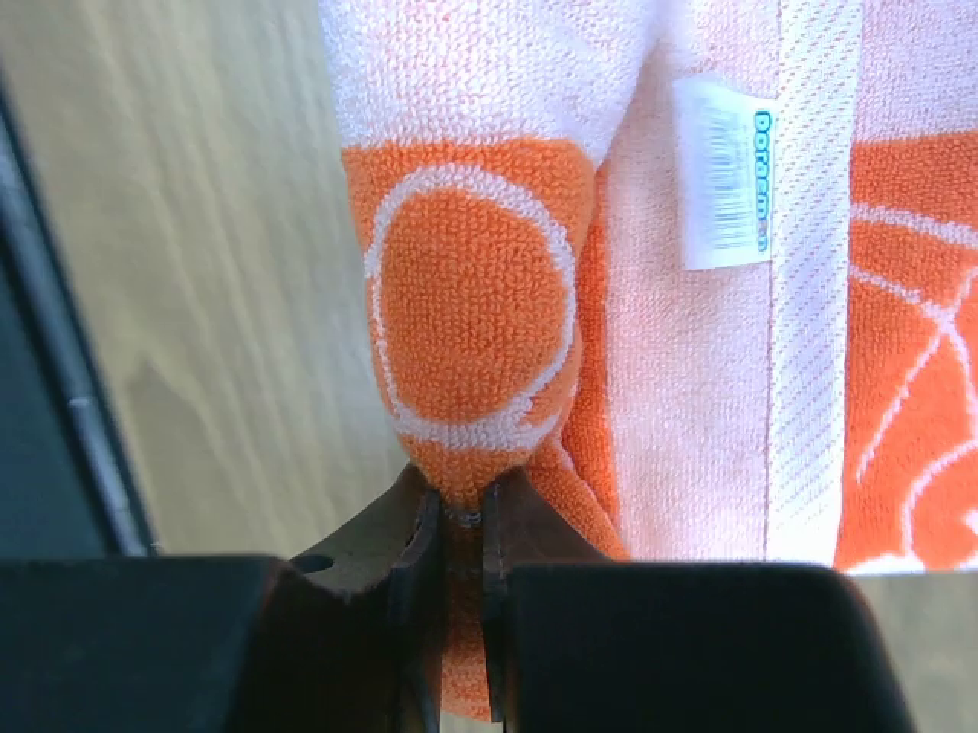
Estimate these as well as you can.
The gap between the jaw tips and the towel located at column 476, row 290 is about 5.7 centimetres.
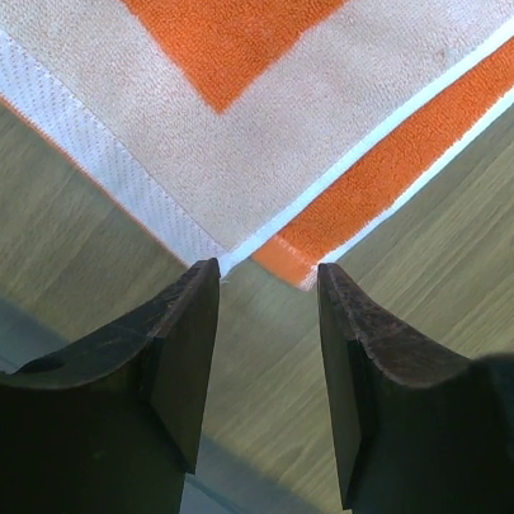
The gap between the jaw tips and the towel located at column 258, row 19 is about 9.2 centimetres.
